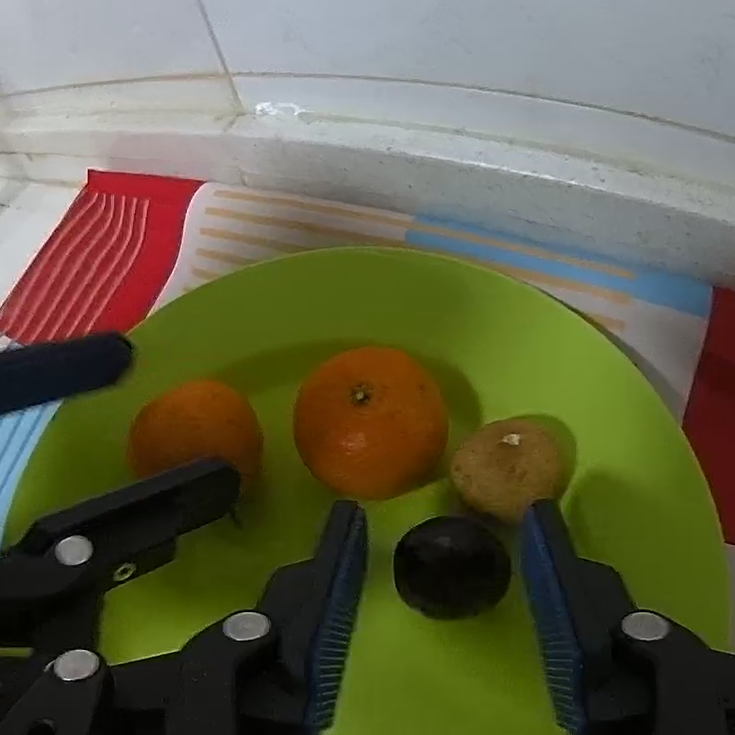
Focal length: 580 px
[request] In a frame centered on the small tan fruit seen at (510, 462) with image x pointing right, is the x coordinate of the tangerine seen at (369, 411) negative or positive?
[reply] negative
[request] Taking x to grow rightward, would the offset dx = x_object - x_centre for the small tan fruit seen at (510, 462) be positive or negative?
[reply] positive
